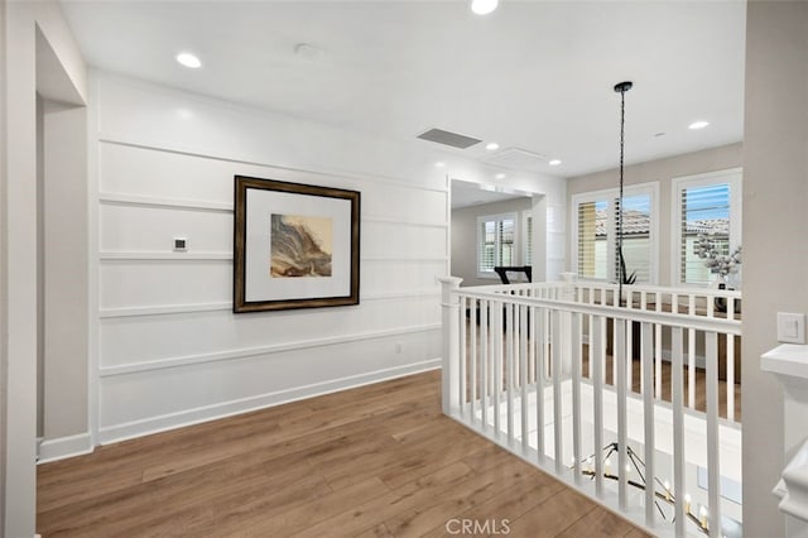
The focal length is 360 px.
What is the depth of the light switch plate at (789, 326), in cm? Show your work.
Edges: (791, 312), (791, 343)
Actual span ≈ 10.9 cm
Span in the image = 343 - 312 = 31 px
Distance = focal length * actual span / span in the image = 360 * 10.9 / 31 = 126.6 cm
